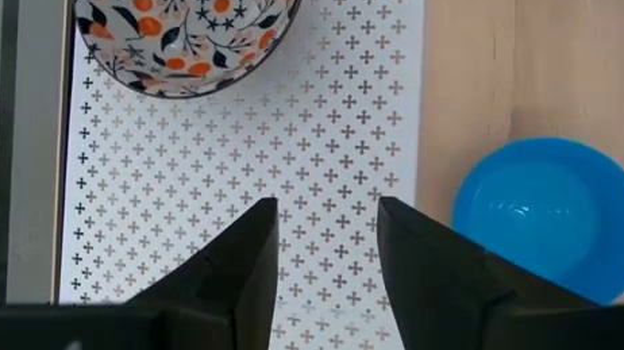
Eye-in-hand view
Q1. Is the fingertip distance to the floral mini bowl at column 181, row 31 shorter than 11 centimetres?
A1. No

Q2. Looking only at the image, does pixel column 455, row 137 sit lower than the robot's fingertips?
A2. No

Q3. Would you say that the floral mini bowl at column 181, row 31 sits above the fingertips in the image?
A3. Yes

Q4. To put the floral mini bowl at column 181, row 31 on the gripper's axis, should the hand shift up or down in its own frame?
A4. Up

